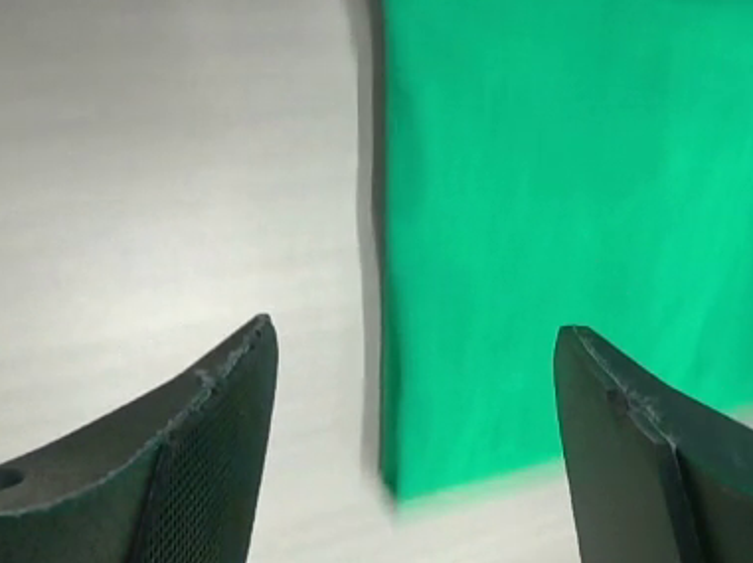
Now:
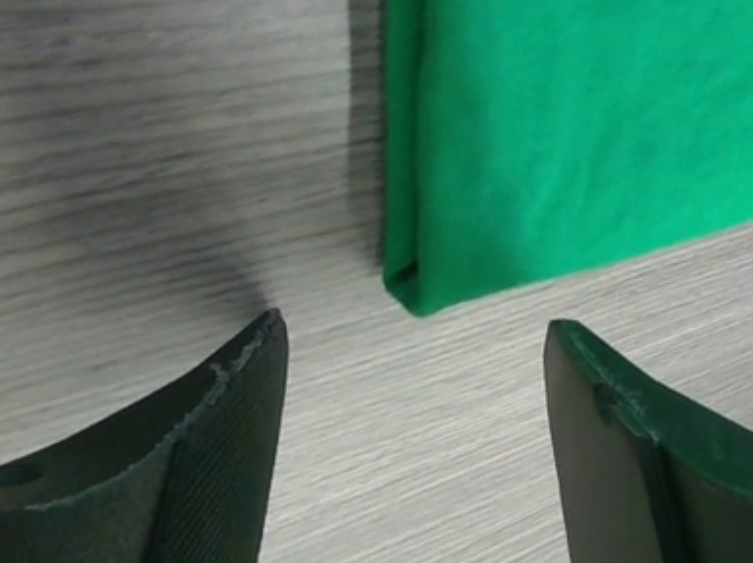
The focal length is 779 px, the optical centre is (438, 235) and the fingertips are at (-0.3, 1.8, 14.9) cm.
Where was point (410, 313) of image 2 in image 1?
[392, 495]
